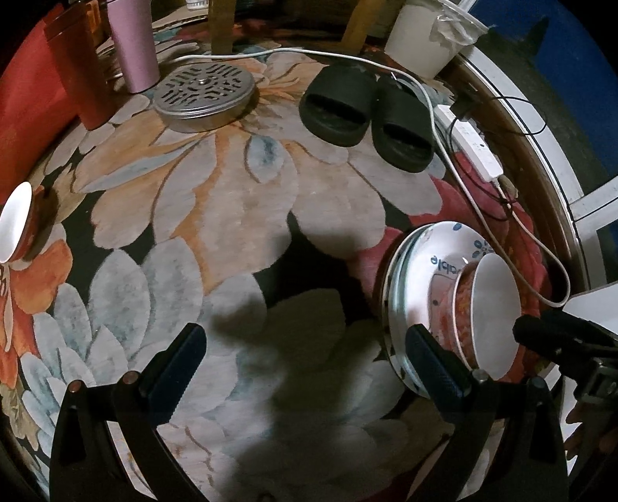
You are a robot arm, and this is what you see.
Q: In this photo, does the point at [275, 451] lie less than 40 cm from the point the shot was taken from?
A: yes
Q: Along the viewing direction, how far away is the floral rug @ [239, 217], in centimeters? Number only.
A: 22.8
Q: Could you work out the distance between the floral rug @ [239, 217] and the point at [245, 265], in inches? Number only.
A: 2.0
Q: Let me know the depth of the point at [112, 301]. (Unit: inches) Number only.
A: 6.8
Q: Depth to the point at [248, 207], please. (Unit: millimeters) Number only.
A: 233
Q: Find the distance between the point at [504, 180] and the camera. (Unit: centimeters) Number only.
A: 39.5
